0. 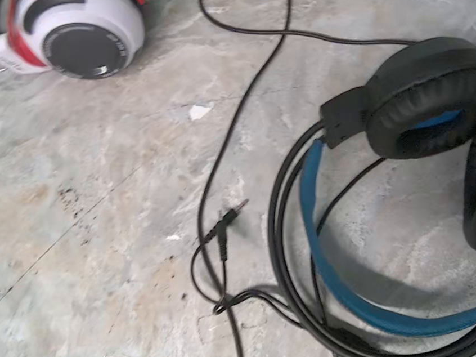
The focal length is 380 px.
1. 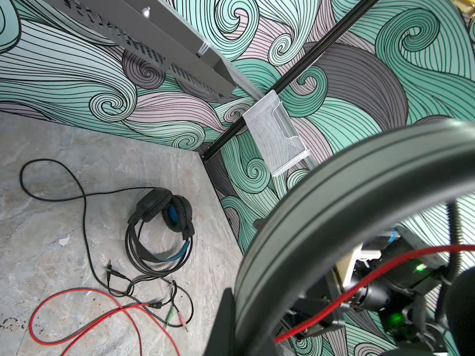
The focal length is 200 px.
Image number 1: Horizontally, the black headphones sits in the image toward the left.
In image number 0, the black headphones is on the right.
